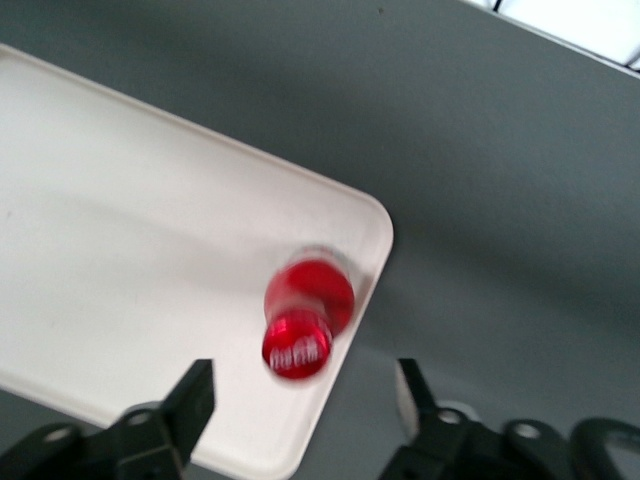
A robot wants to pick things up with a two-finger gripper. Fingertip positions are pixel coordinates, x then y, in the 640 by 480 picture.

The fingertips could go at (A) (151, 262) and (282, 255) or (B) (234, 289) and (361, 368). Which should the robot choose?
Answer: B

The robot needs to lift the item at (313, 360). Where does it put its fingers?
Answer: [[248, 320], [351, 336]]

